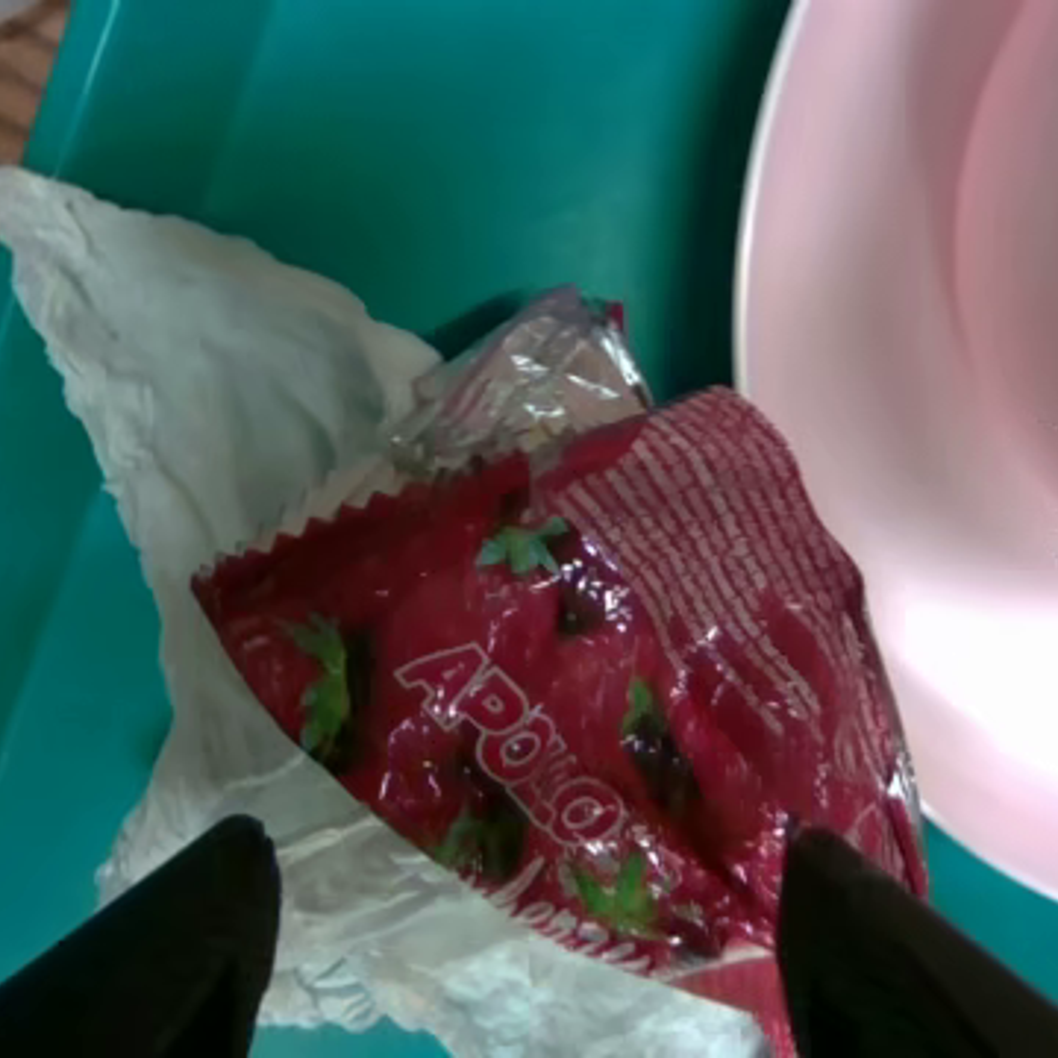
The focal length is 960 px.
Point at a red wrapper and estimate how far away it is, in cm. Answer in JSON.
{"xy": [559, 648], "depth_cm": 9.4}
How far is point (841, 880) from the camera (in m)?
0.081
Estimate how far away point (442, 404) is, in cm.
9.9
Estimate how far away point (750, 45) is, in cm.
12.5
